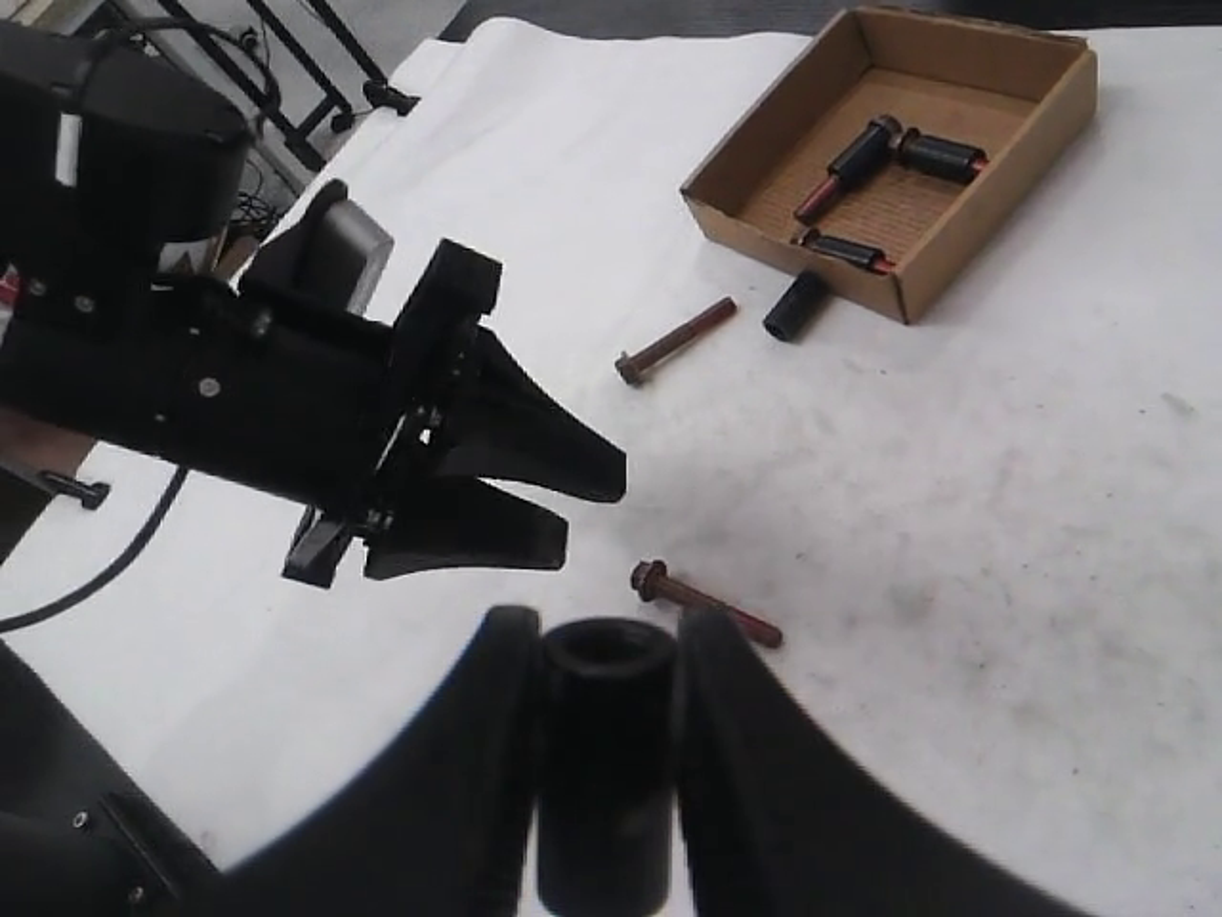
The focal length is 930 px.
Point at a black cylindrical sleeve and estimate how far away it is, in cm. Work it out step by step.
Pixel: (606, 765)
Edges: (542, 766), (672, 768)
Apparent span = √((672 − 542)² + (768 − 766)²) = 130 px
Real span ≈ 1.5 cm
Depth = focal length × real span ÷ apparent span = 930 × 1.5 ÷ 130 = 10.7 cm
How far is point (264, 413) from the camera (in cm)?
28.5
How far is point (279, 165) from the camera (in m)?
2.07
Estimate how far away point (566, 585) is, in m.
0.47
